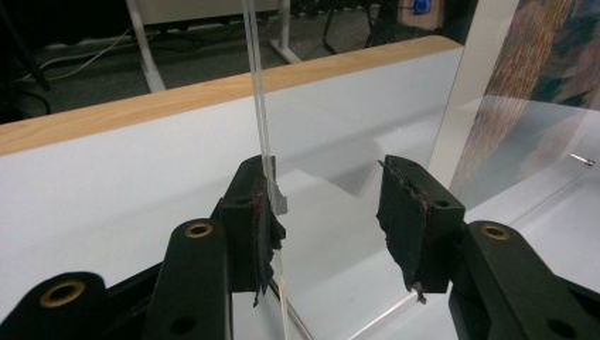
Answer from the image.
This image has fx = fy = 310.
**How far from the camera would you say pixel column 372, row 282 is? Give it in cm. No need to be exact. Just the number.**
21

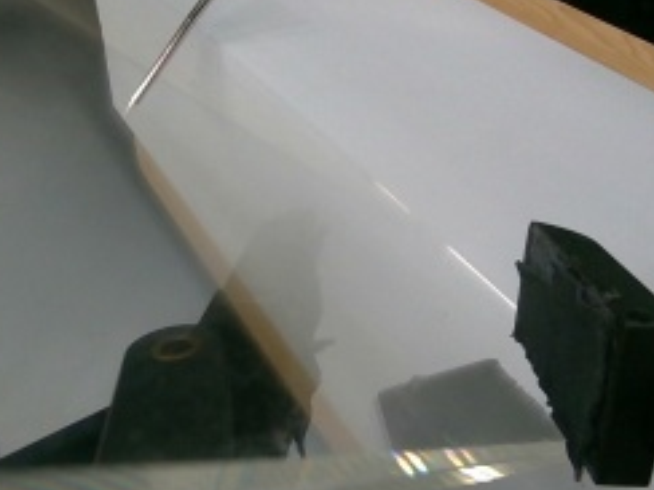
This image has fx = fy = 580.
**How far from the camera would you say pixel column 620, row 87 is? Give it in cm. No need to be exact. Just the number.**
32

